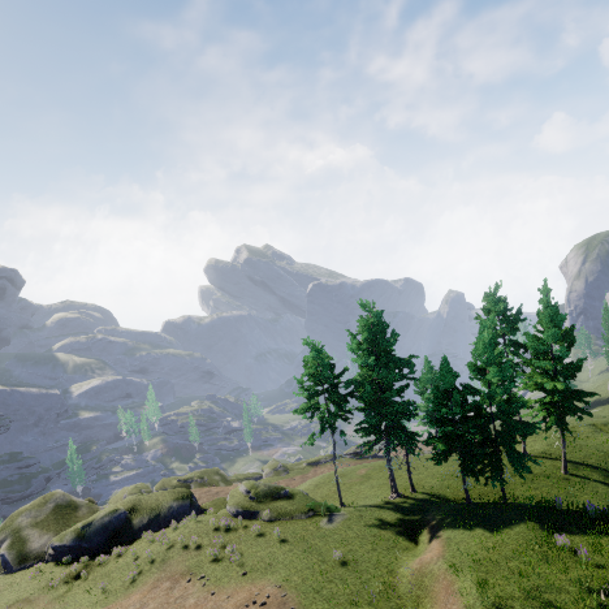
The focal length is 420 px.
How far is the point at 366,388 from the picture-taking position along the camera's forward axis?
26692 mm

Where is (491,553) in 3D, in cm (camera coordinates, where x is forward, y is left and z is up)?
(1837, -822, -1120)

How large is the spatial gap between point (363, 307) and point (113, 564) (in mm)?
25356

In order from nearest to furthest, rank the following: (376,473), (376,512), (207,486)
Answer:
(376,512)
(376,473)
(207,486)

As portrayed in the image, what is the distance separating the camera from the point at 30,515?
3578cm

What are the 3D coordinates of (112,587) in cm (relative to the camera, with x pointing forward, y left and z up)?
(2422, 1201, -1780)

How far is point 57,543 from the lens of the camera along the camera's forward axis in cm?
3101

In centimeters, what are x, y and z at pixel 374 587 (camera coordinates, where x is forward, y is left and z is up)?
(1938, -328, -1369)

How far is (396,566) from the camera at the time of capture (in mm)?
20688

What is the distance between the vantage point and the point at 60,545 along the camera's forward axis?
101 feet

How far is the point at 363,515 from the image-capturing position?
26107 mm

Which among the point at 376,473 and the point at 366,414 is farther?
the point at 376,473

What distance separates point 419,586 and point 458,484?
40.8 ft

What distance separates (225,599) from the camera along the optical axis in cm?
2032

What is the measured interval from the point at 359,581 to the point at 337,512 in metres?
7.10

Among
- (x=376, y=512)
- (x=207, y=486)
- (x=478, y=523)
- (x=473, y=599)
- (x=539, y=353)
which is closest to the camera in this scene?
(x=473, y=599)

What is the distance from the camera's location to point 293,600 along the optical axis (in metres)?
19.1

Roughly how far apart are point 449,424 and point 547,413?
8.47m

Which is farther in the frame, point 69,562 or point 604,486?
point 69,562

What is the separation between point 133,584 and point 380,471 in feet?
69.9

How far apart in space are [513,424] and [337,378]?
10.9 meters

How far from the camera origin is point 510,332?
3313 centimetres
